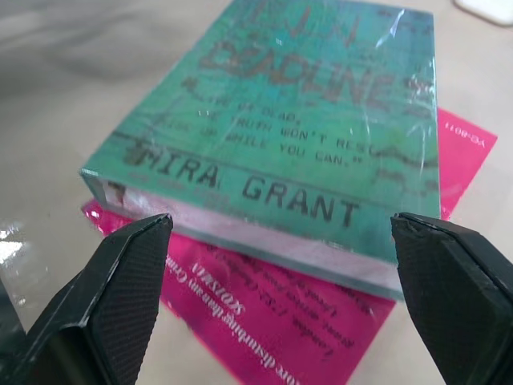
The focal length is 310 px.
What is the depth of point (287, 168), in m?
0.146
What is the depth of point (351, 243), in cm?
12.4
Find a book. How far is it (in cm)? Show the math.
Position in the image: (284, 139)
Edges: (162, 79), (438, 166)
Span in pixels = √((438 - 162)² + (166 - 79)²) = 289 px
True span ≈ 15.6 cm
Depth = focal length × true span / span in pixels = 310 × 15.6 / 289 = 16.7 cm
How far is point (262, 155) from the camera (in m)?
0.151
